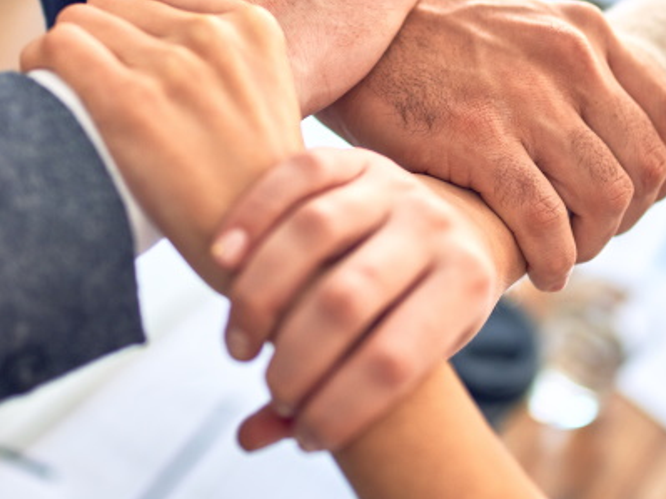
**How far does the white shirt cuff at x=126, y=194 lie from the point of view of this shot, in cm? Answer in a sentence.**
That's 60 cm.

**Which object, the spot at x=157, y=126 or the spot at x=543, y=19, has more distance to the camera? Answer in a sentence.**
The spot at x=543, y=19 is further.

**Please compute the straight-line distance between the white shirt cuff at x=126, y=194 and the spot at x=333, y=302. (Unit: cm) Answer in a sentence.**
It's about 9 cm.

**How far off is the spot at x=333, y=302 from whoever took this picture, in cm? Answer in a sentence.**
The spot at x=333, y=302 sits about 57 cm away.

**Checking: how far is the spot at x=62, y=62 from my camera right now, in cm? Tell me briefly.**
62 cm or so.

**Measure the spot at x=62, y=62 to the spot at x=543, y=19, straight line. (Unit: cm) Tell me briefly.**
26 cm or so.

